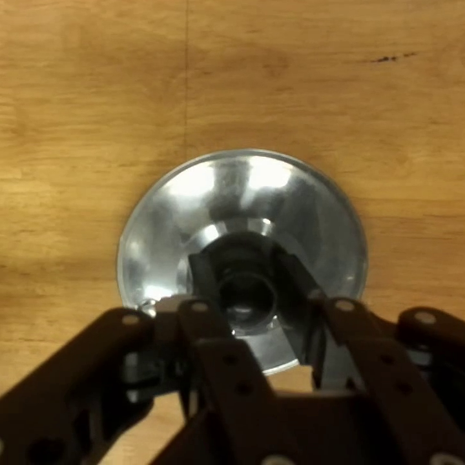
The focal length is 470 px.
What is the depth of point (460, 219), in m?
0.183
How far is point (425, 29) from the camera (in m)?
0.162
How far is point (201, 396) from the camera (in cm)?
9.7
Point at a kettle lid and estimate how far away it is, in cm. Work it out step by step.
Location: (157, 239)
Edges: (122, 233), (359, 220)
Apparent size = √((359 − 122)² + (233 − 220)²) = 237 px
True size ≈ 9.0 cm
Distance = focal length × true size / apparent size = 470 × 9.0 / 237 = 17.8 cm
